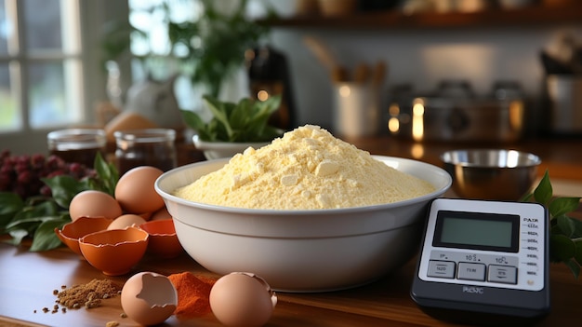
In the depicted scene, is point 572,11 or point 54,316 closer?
point 54,316

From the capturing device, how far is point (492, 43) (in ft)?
8.82

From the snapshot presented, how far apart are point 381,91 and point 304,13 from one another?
46 centimetres

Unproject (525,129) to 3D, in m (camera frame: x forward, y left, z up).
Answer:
(2.50, -0.85, 0.12)

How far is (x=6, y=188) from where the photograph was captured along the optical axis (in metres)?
1.20

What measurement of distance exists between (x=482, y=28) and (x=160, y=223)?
6.76 feet

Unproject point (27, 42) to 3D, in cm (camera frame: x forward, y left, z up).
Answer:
(242, 93, 42)

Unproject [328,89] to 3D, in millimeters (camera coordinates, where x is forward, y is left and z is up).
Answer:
(3049, -167, 325)

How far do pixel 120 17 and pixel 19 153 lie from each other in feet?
2.27

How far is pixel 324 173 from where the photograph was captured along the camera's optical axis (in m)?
0.80

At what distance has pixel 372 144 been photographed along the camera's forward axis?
248 centimetres

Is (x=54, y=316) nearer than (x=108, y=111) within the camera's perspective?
Yes

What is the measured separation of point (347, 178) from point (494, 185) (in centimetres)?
37

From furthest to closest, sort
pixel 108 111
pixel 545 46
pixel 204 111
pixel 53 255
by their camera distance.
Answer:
1. pixel 204 111
2. pixel 545 46
3. pixel 108 111
4. pixel 53 255

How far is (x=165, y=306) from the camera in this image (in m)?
0.70

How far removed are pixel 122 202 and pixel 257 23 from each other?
6.57 feet

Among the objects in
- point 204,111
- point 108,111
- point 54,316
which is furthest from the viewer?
point 204,111

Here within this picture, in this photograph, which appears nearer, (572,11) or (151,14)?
(572,11)

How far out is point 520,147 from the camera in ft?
7.63

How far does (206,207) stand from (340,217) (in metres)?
0.15

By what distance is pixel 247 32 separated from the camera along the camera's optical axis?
288 centimetres

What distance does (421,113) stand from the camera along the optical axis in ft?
7.90

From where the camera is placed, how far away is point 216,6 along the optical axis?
10.7 feet
